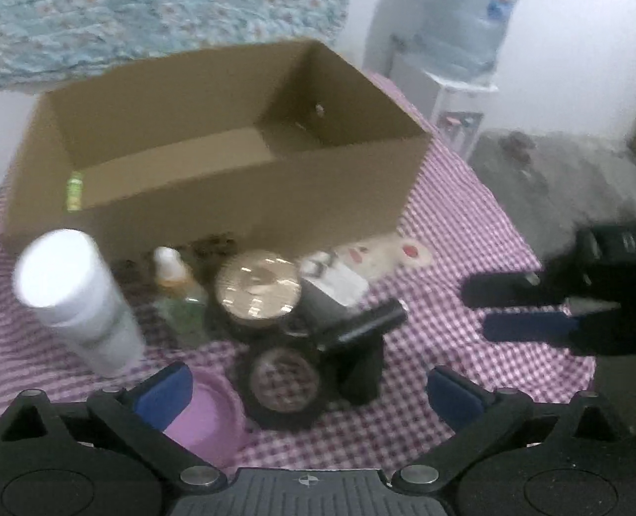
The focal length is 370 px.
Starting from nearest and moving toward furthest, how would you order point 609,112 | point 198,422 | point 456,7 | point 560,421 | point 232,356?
1. point 560,421
2. point 198,422
3. point 232,356
4. point 456,7
5. point 609,112

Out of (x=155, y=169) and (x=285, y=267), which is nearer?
(x=285, y=267)

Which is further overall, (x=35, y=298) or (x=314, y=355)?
(x=314, y=355)

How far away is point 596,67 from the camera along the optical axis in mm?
1260

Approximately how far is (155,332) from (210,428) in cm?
8.3

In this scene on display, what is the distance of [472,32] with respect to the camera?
79.2 centimetres

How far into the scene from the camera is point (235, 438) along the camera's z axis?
0.655 ft

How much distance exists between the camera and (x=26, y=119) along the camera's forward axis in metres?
0.734

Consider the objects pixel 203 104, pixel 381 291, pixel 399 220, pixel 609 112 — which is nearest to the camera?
pixel 381 291

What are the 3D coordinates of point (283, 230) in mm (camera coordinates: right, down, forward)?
(-25, -20, 266)

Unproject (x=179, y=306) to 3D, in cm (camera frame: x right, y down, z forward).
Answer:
(-8.1, 2.8, 20.4)

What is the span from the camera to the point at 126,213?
19.0 centimetres

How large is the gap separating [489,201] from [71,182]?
0.448m

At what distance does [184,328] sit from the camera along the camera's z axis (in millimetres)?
217

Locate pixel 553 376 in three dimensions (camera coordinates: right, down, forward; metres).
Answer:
(0.202, 0.098, 0.258)

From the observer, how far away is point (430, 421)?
9.08 inches

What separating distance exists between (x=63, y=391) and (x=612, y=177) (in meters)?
2.226

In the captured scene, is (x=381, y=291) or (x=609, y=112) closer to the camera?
(x=381, y=291)

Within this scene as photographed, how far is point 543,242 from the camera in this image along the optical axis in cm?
105.7

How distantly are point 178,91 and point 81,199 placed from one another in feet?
0.489

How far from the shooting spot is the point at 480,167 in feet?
4.115

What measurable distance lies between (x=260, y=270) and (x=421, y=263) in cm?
15.0

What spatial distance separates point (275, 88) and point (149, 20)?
608 mm
